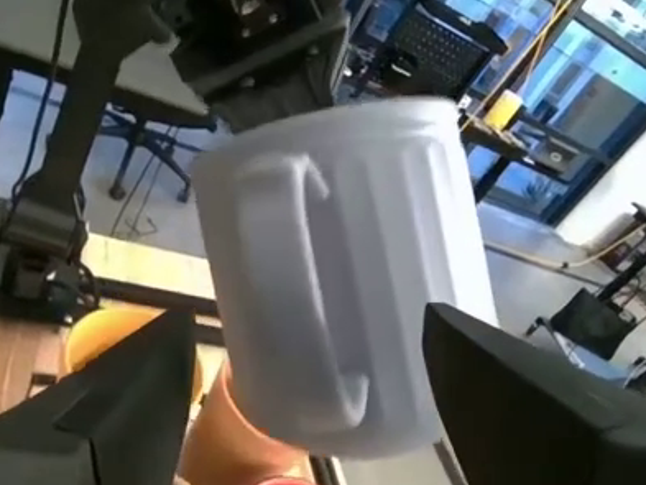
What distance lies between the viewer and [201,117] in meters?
1.00

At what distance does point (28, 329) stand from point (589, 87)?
517.9 centimetres

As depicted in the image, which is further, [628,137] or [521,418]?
[628,137]

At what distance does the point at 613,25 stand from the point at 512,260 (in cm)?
209.7

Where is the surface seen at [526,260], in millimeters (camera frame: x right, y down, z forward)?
(1647, 145, 4549)

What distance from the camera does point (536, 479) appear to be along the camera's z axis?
0.07 metres

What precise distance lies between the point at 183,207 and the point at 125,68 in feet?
5.42

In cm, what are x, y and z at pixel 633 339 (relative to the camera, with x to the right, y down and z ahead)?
(202.9, 63.7, 373.1)

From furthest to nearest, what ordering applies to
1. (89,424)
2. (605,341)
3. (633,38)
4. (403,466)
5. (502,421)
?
1. (633,38)
2. (605,341)
3. (403,466)
4. (502,421)
5. (89,424)

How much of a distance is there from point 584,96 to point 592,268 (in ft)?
5.33

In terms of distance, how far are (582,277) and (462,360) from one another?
5.36m

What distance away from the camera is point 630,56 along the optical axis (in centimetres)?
471.1

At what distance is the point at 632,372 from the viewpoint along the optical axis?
326.0 cm

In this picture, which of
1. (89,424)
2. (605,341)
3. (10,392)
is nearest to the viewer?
(89,424)

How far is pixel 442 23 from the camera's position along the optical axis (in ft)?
7.10

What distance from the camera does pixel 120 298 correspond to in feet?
2.28

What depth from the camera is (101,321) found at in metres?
0.32

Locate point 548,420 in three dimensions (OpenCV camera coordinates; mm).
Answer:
(28, 22, 71)

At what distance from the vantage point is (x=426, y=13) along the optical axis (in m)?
2.13

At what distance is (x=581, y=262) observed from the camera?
17.370 feet

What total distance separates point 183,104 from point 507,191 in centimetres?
461.0

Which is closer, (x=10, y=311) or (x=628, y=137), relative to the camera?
(x=10, y=311)

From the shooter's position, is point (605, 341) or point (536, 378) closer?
point (536, 378)
